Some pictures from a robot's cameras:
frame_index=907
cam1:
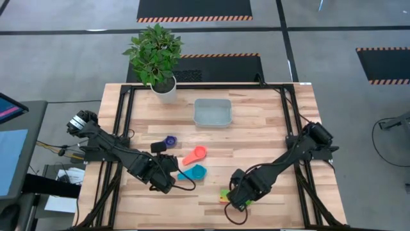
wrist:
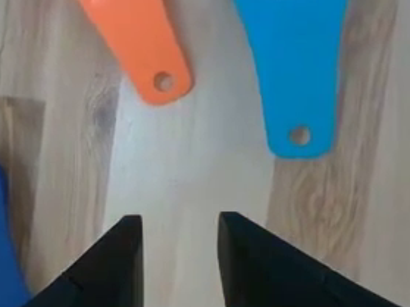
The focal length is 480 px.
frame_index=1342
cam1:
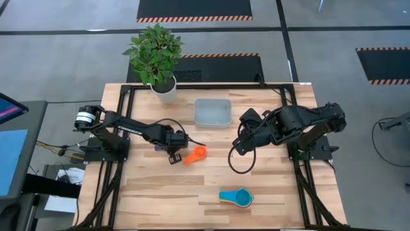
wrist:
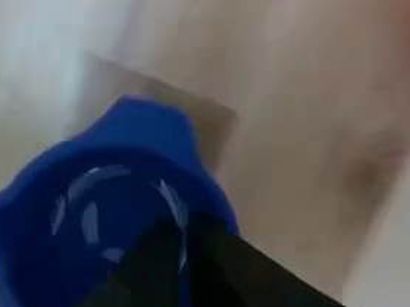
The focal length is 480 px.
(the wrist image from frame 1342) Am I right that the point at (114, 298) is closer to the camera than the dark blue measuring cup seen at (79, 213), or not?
Yes.

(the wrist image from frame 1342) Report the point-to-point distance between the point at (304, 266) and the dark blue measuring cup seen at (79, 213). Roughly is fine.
The point at (304, 266) and the dark blue measuring cup seen at (79, 213) are 6cm apart.

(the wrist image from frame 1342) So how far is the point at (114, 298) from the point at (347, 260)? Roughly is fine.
The vector from the point at (114, 298) to the point at (347, 260) has a length of 8cm.

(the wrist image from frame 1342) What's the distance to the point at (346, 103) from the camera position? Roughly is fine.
The camera sees the point at (346, 103) at a depth of 12cm.

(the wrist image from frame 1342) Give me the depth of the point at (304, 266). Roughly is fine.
The distance between the lens and the point at (304, 266) is 13cm.

